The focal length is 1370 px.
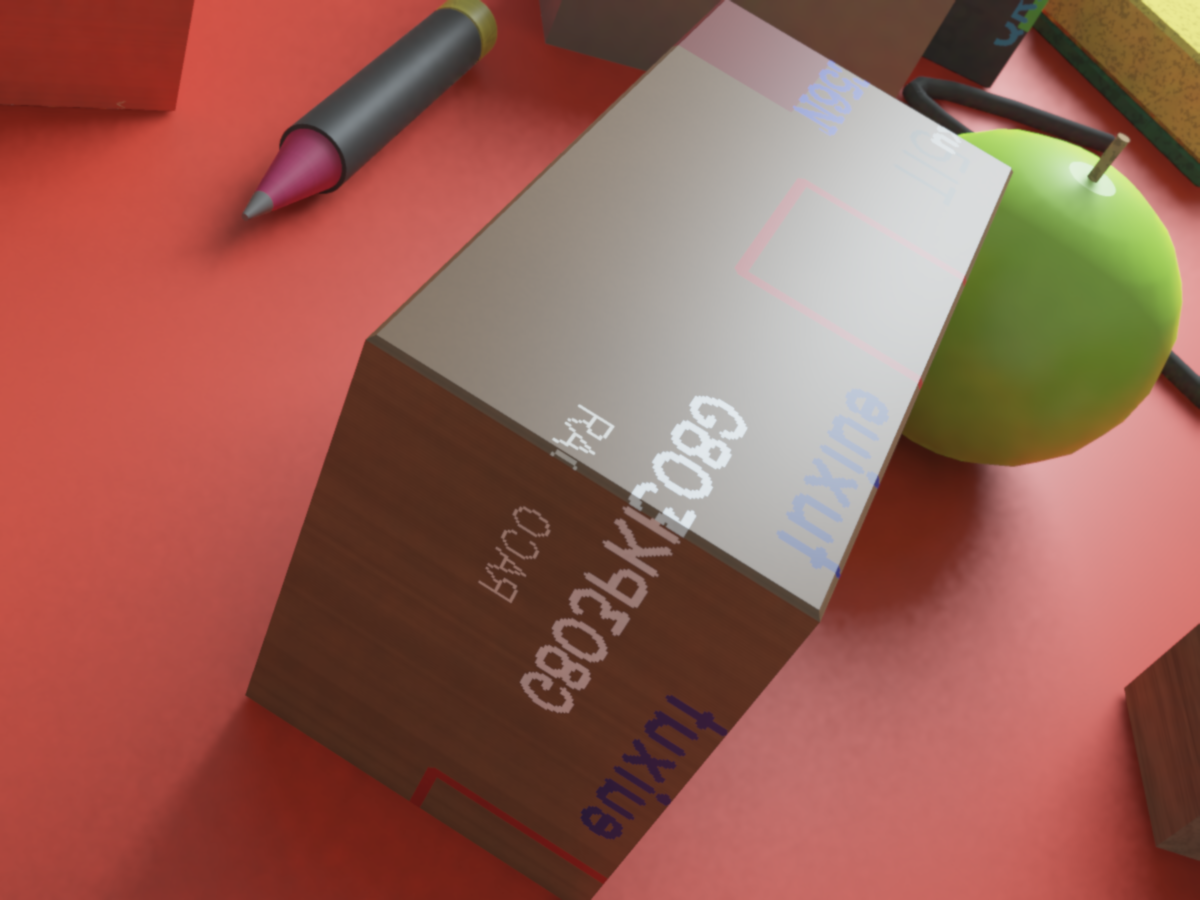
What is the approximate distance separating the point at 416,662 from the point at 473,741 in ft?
0.048

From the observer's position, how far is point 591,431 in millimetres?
156

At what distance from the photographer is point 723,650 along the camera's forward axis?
15.8 cm

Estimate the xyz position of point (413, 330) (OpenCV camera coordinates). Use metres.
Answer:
(-0.021, -0.014, 0.156)

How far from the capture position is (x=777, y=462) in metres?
0.164

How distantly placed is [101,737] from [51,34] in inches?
5.66

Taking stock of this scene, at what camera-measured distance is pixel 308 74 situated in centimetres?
31.6

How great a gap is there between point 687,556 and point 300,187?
0.153 meters

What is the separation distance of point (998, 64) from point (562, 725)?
1.090 ft

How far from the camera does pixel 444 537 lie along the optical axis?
0.167m

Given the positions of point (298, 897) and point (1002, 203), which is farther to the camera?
point (1002, 203)

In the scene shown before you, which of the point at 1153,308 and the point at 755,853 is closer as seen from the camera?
the point at 755,853

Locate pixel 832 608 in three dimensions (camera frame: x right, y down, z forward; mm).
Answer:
(45, 30, 263)

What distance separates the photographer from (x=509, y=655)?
175 millimetres

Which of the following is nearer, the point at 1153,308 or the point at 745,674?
the point at 745,674

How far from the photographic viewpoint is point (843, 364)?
0.596ft

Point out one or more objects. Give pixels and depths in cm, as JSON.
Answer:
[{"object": "marker", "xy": [374, 105], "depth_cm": 29.1}]

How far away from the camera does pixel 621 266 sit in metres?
0.178
